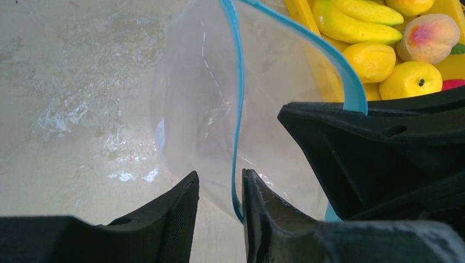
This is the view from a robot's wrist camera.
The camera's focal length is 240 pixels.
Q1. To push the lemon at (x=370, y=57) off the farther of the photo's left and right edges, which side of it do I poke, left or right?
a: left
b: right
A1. b

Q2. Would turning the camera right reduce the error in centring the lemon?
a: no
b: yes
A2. b

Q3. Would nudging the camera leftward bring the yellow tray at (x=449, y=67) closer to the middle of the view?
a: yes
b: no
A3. b

